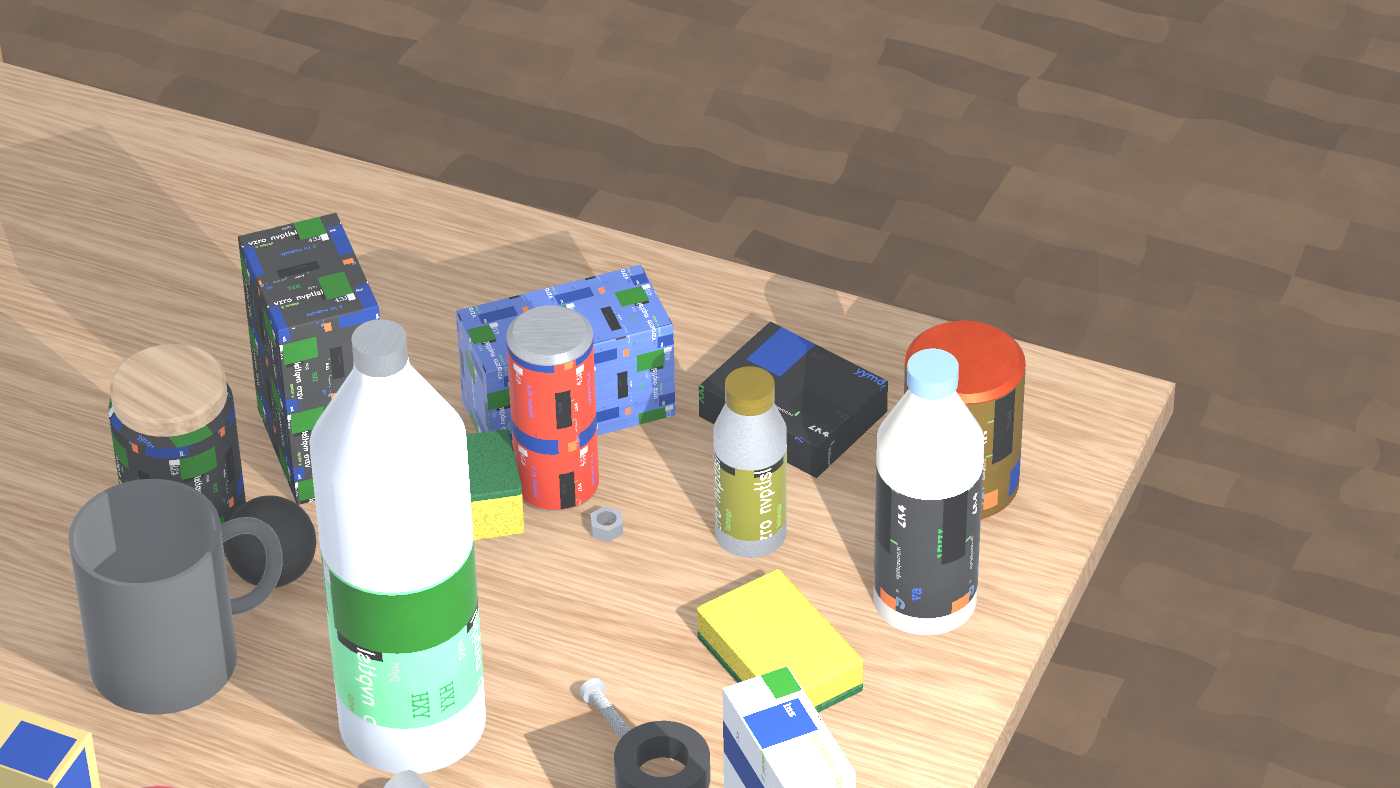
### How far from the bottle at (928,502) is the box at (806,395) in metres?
about 0.21 meters

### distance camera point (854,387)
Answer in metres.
about 2.71 meters

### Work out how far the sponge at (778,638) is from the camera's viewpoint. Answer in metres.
about 2.55 meters

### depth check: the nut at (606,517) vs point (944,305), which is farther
point (944,305)

